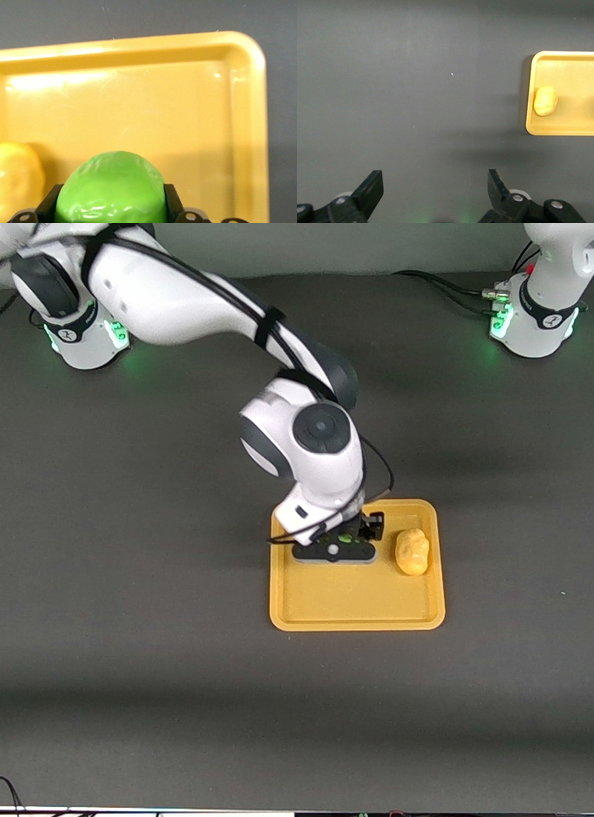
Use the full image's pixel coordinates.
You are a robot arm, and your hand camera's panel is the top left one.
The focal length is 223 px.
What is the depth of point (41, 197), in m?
0.256
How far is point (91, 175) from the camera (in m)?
0.126
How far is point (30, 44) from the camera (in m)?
0.280
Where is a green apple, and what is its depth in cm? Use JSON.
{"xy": [109, 204], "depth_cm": 11.3}
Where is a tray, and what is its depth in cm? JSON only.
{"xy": [123, 93], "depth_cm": 27.0}
